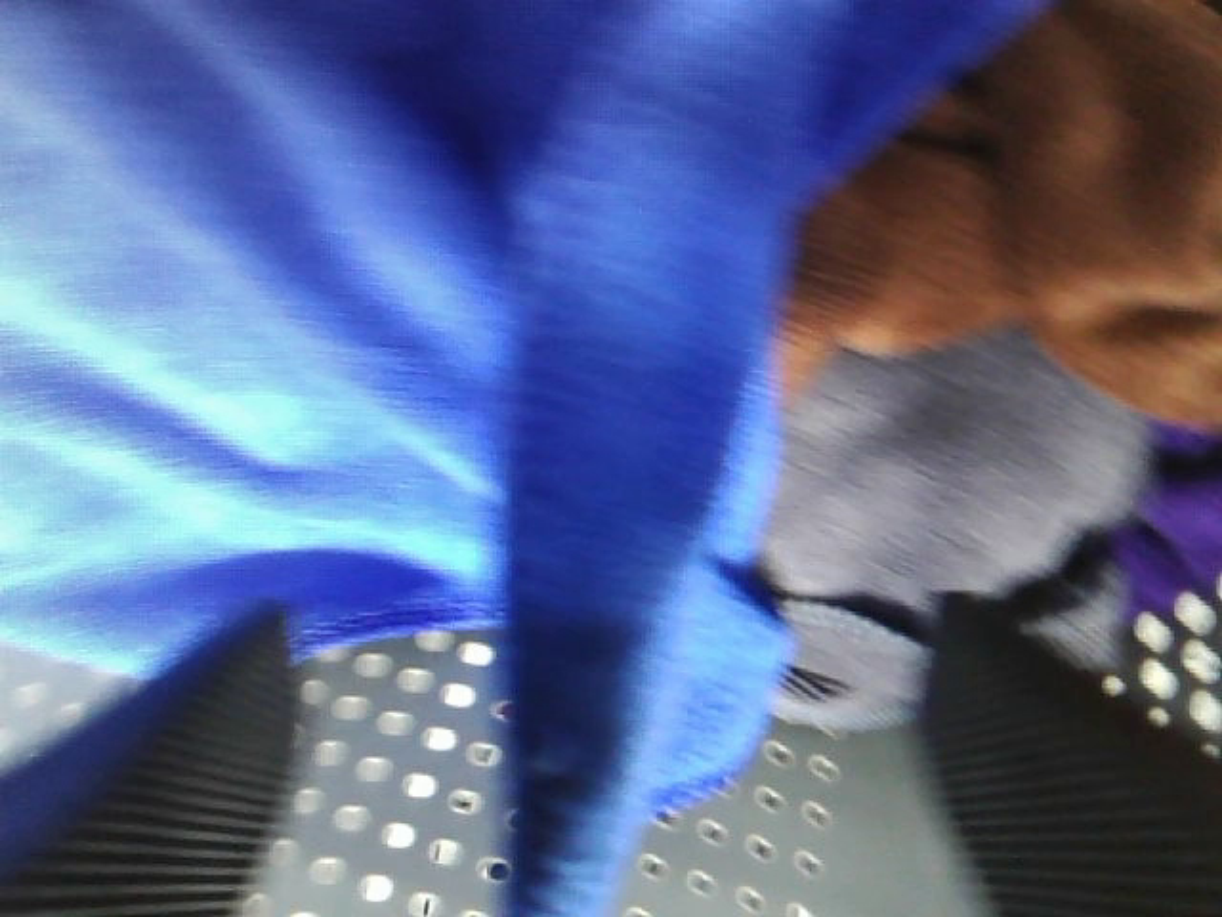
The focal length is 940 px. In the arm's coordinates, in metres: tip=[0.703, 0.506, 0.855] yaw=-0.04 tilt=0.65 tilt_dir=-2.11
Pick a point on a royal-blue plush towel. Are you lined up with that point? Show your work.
Royal-blue plush towel: at (392, 291)
Going straight down, the gripper lands at: (606, 664)
Gap right in the image ≈ -0.050 m
Gap up in the image ≈ 0.011 m
Image right, in the arm's axes = (cos(yaw), sin(yaw)) = (cos(-0.04), sin(-0.04)) = (0.999, -0.040)
Image up, in the arm's axes = (-sin(yaw), cos(yaw)) = (0.040, 0.999)
Move = gap right * image right + gap up * image up = -0.050 * (0.999, -0.040) + 0.011 * (0.040, 0.999) = (-0.050, 0.013) m
Target = tip + move = (0.703, 0.506) + (-0.050, 0.013) = (0.653, 0.519) m
Distance to move = sqrt((-0.050)^2 + 0.013^2) = 0.052 m
Lined up (within 0.02 m)? 0.052 >= 0.02, so no
